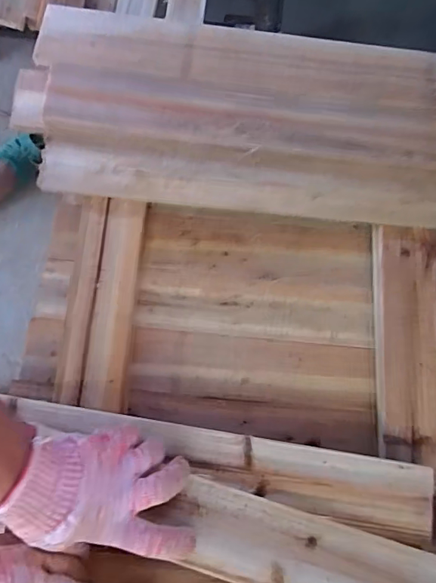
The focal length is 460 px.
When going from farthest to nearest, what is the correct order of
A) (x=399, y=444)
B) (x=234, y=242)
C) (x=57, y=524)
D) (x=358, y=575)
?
(x=234, y=242) > (x=399, y=444) > (x=358, y=575) > (x=57, y=524)

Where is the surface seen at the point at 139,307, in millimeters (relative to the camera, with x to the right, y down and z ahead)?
(-93, 19, 562)

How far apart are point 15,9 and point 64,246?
1.720 feet

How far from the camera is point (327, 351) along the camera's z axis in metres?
0.552

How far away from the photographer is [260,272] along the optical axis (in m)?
0.569

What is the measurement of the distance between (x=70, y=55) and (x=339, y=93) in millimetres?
314

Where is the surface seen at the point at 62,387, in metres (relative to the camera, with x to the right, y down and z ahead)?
(-0.169, 0.104, 0.520)

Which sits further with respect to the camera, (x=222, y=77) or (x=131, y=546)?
(x=222, y=77)

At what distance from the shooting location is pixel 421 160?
1.702 feet

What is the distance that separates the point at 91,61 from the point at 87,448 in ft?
1.367

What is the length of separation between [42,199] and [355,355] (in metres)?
0.765

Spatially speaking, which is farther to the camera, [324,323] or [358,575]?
[324,323]

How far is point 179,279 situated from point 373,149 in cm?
27.4

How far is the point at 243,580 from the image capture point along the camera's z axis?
42.5 centimetres

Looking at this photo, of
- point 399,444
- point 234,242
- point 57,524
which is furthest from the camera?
point 234,242

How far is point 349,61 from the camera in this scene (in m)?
0.522

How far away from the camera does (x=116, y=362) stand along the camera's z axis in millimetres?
528

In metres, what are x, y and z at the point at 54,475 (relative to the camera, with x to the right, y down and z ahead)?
(-0.127, 0.143, 0.378)

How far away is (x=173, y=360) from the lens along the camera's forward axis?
553 mm

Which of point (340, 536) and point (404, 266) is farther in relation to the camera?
point (404, 266)

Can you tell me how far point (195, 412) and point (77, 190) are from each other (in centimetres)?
28.8

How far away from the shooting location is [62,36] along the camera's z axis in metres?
0.532

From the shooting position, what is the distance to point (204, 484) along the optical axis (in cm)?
45.7
